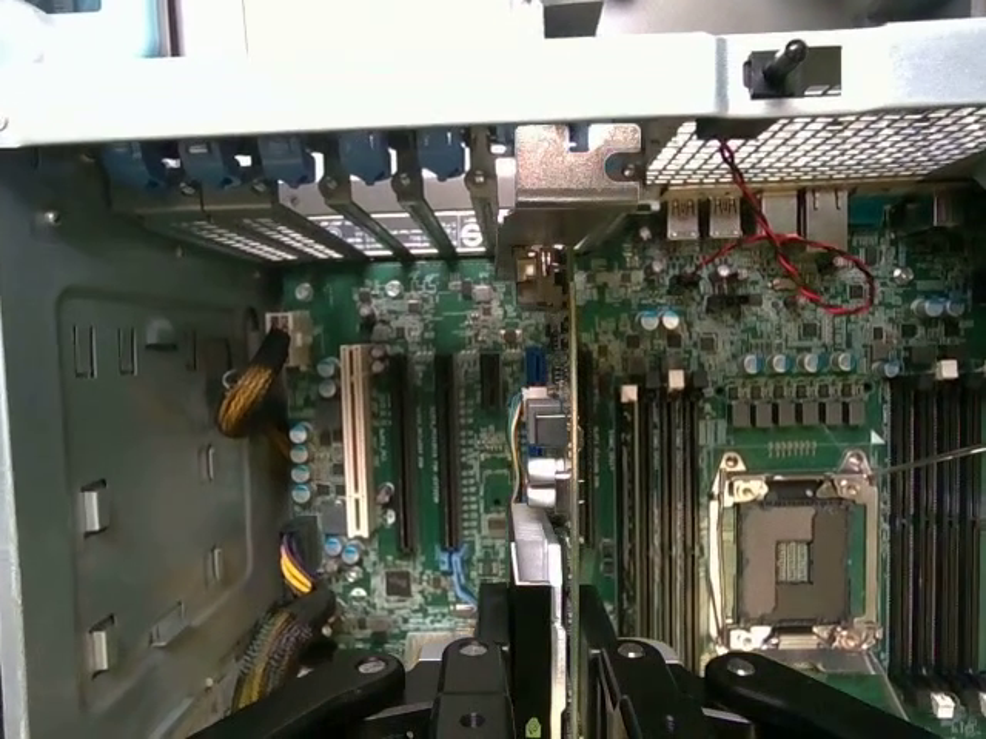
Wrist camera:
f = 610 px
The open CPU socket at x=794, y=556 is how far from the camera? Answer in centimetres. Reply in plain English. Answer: The open CPU socket at x=794, y=556 has a depth from the camera of 27.5 centimetres.
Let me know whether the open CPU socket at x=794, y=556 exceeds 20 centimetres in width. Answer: no
